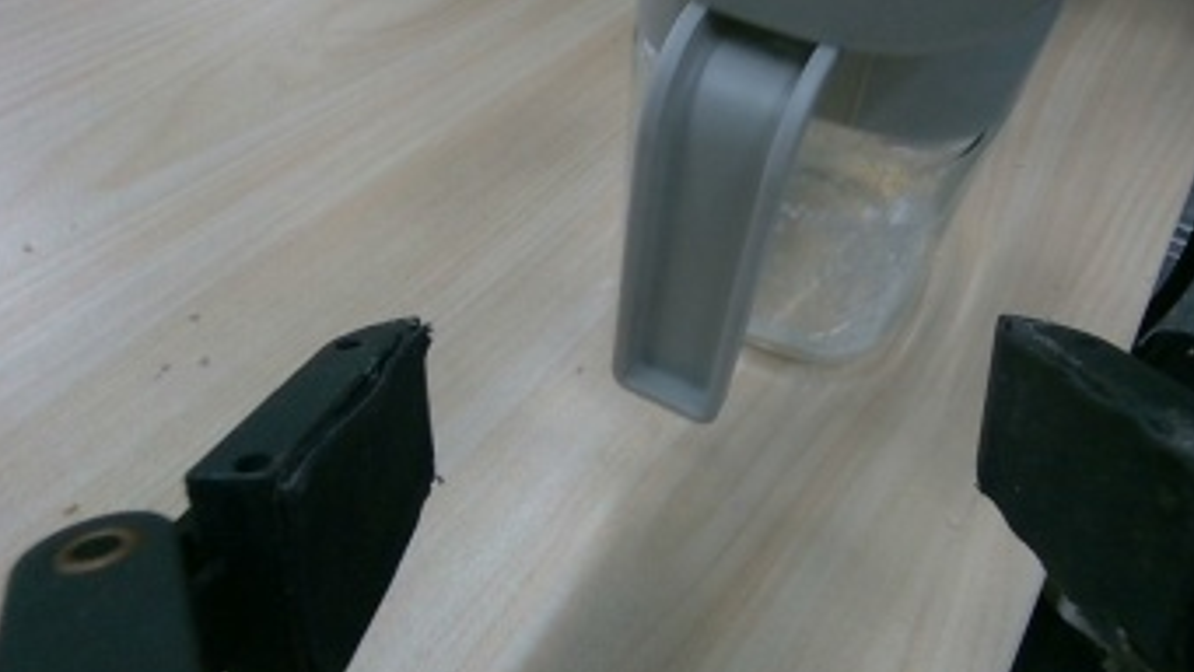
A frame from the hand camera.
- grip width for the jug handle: 2.2 centimetres
